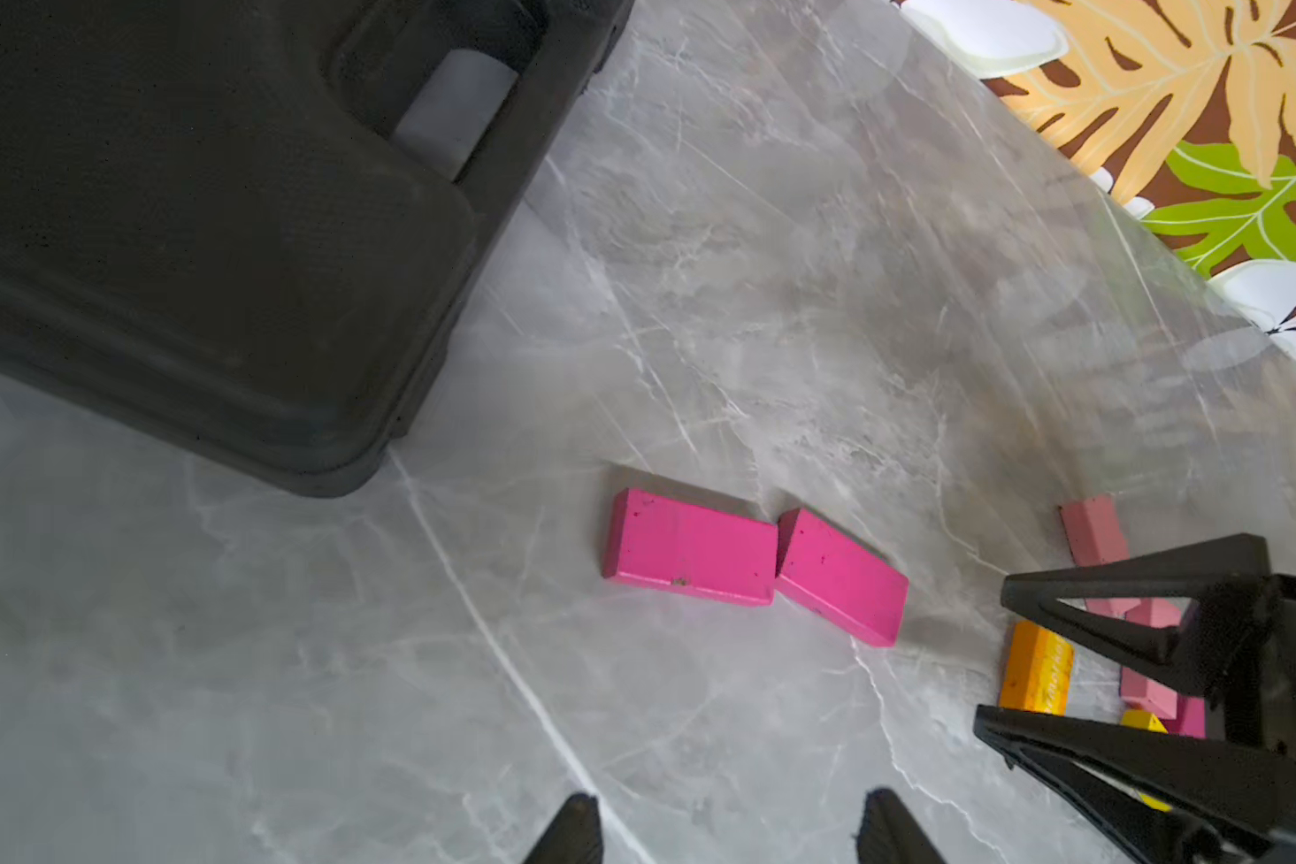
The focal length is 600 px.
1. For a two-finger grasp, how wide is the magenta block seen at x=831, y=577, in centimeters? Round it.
Approx. 3 cm
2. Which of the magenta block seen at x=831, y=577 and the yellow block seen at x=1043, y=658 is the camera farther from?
The yellow block
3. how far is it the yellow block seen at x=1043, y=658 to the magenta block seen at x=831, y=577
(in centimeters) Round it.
Approx. 13 cm
